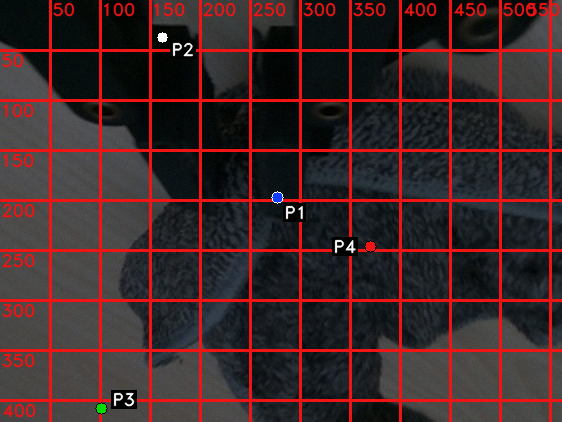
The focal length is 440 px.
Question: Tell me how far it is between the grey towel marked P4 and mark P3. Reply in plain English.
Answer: roughly 8.9 in

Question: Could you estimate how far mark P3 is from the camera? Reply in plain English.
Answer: Depth: 11.2 in.

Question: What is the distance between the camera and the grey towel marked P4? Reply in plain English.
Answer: 6.6 in.

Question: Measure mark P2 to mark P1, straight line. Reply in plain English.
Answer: ~1.5 in

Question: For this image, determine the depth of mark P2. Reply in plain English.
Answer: The camera is 3.1 in from mark P2.

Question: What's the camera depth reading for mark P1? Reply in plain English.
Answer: The camera is 3.6 in from mark P1.

